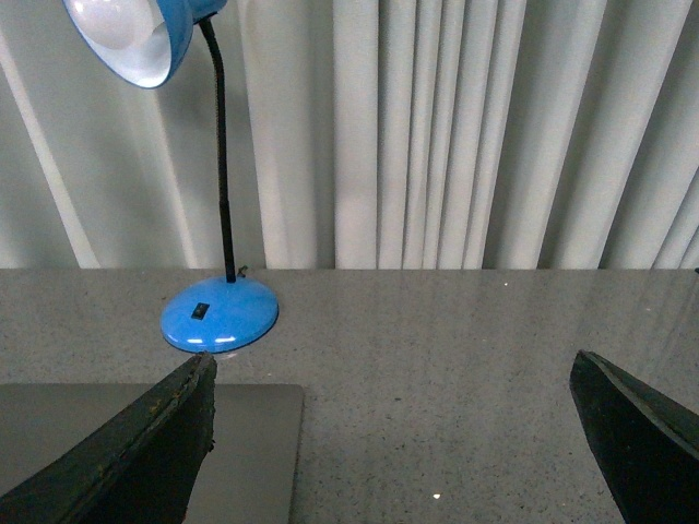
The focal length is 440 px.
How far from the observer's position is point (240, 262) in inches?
25.64

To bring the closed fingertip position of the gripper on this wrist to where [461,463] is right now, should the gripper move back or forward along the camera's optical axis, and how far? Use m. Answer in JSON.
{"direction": "forward", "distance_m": 0.260}

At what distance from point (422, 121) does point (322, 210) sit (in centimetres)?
18.4

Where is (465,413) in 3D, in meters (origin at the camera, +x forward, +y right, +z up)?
(0.406, 0.108, -0.137)

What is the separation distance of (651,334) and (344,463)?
393mm

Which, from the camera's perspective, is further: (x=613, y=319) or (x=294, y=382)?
(x=613, y=319)

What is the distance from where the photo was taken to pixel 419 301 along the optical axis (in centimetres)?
56.3

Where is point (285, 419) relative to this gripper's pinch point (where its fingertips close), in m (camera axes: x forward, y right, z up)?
(0.292, -0.066, -0.116)

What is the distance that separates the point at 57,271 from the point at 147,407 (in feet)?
2.251

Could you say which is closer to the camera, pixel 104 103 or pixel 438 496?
pixel 438 496

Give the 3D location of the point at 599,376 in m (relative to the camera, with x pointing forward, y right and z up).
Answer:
(0.091, 0.053, -0.023)

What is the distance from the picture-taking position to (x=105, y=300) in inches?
22.41

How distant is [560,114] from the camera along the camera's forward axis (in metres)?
0.509

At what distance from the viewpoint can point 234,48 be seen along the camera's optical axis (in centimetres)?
50.0

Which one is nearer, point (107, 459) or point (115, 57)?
point (107, 459)

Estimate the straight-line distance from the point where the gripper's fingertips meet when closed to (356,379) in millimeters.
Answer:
356

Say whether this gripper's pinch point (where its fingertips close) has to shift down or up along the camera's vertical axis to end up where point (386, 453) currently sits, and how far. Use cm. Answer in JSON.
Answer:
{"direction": "down", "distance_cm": 13.6}

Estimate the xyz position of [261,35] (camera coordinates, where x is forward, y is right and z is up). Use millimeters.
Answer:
(469, -96, 252)

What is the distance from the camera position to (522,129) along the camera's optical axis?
0.545 meters

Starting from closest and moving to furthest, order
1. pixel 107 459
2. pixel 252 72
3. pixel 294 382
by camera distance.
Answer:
pixel 107 459 → pixel 294 382 → pixel 252 72

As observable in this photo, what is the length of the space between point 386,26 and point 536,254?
14.88 inches

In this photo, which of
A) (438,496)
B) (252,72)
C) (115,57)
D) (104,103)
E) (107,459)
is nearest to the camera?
(107,459)

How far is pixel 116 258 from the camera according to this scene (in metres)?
0.647

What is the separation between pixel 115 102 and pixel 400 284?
0.442m

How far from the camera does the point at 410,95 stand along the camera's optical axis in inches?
19.24

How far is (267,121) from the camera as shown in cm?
52.2

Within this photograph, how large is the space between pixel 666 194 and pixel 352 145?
16.49 inches
